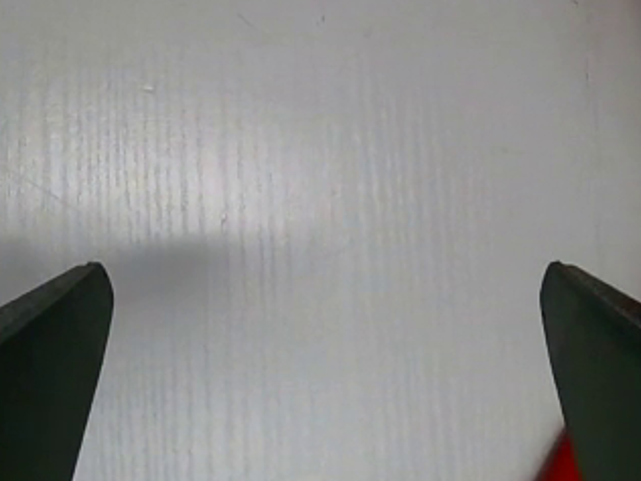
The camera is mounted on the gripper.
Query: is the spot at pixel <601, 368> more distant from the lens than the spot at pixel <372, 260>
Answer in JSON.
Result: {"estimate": false}
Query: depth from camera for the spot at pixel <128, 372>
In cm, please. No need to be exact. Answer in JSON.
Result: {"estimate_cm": 21}
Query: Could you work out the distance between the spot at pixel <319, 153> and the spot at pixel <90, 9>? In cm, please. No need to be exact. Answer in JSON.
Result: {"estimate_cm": 7}
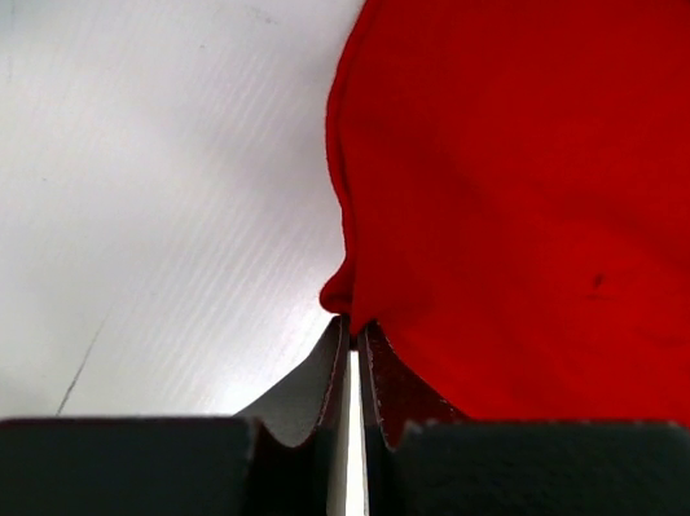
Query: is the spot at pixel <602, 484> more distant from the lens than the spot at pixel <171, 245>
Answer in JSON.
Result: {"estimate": false}
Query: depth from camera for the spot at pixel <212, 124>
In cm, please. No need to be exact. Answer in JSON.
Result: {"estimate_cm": 22}
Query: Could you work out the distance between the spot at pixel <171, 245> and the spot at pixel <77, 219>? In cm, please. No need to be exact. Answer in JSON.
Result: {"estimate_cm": 4}
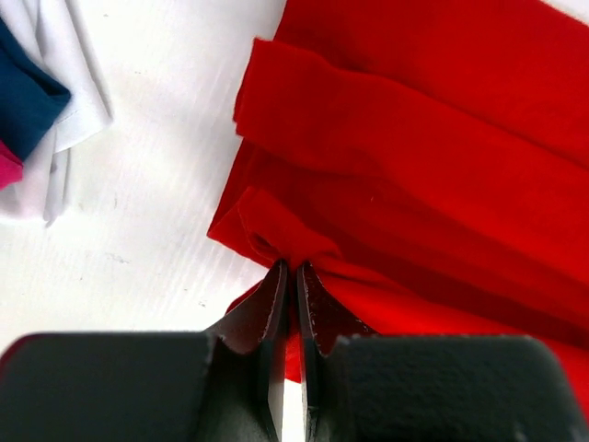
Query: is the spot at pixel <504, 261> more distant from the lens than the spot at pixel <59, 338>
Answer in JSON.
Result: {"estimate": true}
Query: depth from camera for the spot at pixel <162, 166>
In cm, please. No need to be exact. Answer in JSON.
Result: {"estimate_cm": 18}
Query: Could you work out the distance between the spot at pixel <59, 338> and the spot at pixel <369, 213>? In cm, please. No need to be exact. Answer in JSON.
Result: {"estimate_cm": 16}
